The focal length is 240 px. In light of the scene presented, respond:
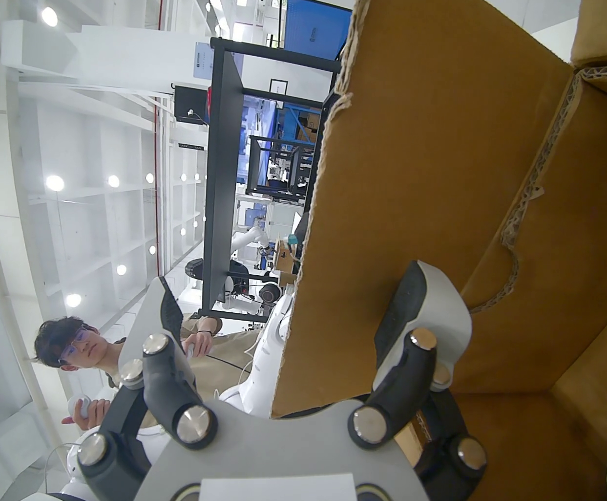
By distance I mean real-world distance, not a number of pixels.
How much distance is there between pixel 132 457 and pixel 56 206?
4757 mm

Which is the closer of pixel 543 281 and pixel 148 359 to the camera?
pixel 148 359

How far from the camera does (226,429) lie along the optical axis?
0.060 m

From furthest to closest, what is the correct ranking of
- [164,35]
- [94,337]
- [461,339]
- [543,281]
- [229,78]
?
[164,35], [94,337], [229,78], [543,281], [461,339]

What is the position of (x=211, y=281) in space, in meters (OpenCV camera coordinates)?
(-0.297, 0.105, 0.739)

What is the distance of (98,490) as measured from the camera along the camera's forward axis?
5.1cm

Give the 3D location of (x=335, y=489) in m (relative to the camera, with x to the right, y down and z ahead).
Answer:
(0.007, 0.056, 0.053)

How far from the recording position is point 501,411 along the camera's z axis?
189 millimetres

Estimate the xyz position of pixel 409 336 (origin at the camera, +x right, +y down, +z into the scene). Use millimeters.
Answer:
(32, 26, 72)

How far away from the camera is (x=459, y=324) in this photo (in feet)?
0.251

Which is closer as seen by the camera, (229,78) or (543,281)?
(543,281)

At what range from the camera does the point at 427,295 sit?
7.9 centimetres

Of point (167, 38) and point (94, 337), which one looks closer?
point (94, 337)

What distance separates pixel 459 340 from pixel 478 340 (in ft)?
0.424

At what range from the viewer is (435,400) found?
7.8 centimetres

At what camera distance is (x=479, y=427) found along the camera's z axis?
177 millimetres

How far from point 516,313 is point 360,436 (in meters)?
0.173

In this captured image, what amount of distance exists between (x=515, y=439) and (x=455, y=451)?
181 millimetres

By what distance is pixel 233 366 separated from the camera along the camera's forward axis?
0.832 meters

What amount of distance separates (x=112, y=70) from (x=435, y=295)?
165.33 inches

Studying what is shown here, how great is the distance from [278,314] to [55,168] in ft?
15.028

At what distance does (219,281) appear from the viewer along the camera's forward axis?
33.88 inches

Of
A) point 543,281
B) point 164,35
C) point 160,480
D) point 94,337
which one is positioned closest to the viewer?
point 160,480
